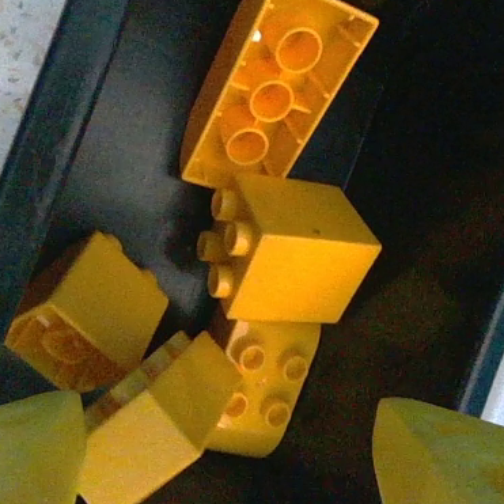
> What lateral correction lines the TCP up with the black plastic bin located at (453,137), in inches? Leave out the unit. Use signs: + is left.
-2.5
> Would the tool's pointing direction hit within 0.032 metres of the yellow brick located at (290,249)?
yes
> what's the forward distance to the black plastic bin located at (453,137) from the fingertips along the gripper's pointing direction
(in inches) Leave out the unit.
3.1
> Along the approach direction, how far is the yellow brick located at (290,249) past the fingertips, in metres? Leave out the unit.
0.056
